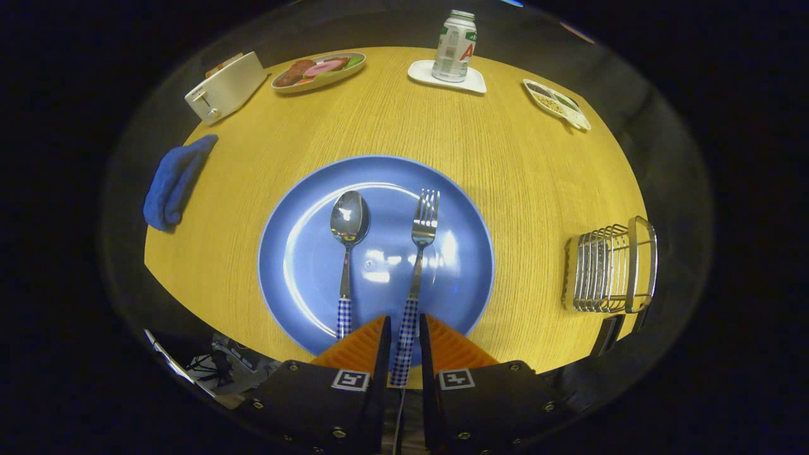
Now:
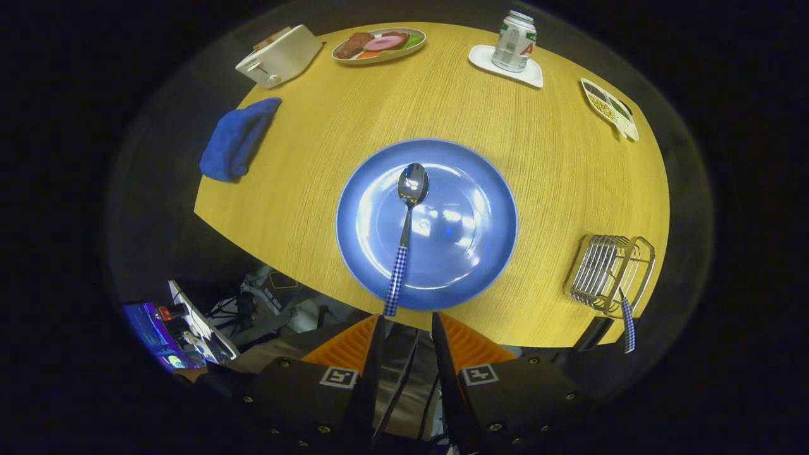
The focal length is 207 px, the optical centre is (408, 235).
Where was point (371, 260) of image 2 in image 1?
[311, 317]
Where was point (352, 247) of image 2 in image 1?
[287, 303]
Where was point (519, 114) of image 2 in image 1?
[465, 123]
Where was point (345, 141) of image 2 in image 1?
[273, 174]
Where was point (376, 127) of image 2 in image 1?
[306, 155]
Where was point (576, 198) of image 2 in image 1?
[548, 201]
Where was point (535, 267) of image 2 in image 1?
[525, 290]
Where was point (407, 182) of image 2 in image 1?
[341, 216]
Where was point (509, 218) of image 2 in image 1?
[479, 240]
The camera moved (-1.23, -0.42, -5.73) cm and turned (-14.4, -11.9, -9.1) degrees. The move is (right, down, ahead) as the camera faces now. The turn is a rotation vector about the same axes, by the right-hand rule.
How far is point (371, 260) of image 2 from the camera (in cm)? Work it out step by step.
Same point in image 1: (311, 317)
Lens distortion: too large to triangulate
Estimated depth: about 24.2 cm
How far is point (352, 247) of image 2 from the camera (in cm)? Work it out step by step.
Same point in image 1: (287, 303)
Lens distortion: too large to triangulate
Estimated depth: about 23.6 cm
